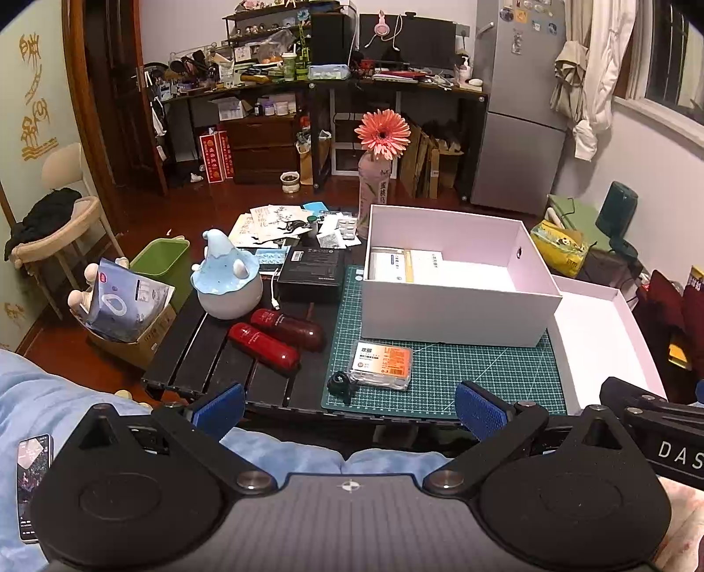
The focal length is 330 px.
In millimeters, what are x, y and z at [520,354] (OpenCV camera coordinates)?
(264, 74, 460)

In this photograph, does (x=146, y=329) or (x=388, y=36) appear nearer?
(x=146, y=329)

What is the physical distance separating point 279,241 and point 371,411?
0.369 metres

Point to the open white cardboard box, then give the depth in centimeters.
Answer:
(457,312), 42.9 centimeters

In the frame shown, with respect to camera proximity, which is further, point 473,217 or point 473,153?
point 473,153

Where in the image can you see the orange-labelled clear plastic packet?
[383,363]

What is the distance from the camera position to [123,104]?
1.649 metres

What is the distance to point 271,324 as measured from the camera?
46.9 cm

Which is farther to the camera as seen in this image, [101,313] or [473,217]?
[101,313]

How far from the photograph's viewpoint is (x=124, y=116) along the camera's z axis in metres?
1.736

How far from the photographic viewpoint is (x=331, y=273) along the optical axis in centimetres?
52.8

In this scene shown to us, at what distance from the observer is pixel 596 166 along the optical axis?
1.213 meters

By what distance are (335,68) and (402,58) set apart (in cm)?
53.4

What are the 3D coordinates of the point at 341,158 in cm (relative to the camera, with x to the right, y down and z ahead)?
(-6.9, -102.3, 209.0)

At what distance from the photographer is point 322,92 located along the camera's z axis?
5.492ft

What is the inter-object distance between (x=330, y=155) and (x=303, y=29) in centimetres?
90.7

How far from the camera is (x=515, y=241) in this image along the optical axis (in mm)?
567

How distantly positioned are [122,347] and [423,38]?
7.349 ft

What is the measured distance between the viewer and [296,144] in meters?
1.823
